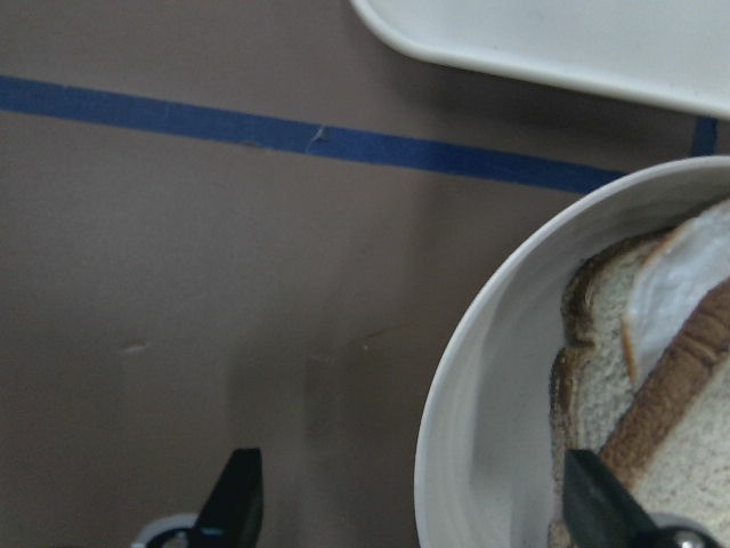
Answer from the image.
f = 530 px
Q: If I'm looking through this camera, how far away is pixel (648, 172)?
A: 15.9 centimetres
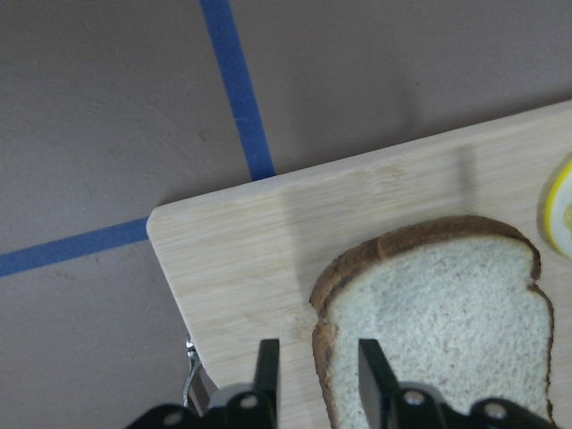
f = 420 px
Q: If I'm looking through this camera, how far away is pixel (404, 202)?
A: 16.4 centimetres
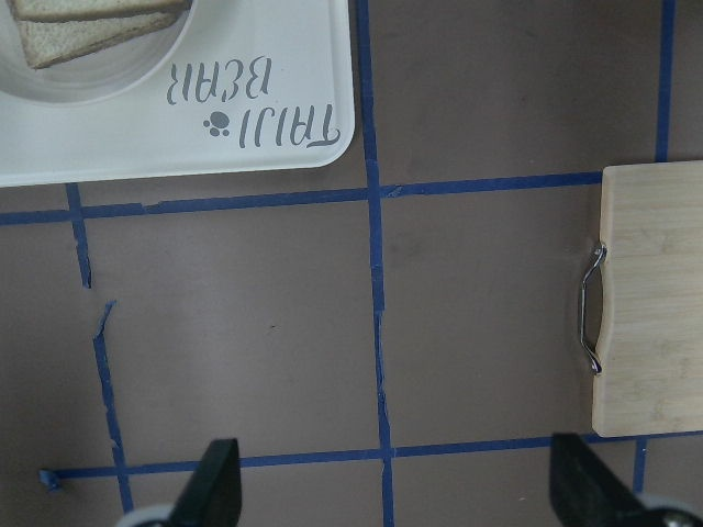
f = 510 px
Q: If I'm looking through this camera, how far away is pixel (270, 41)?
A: 39.5 centimetres
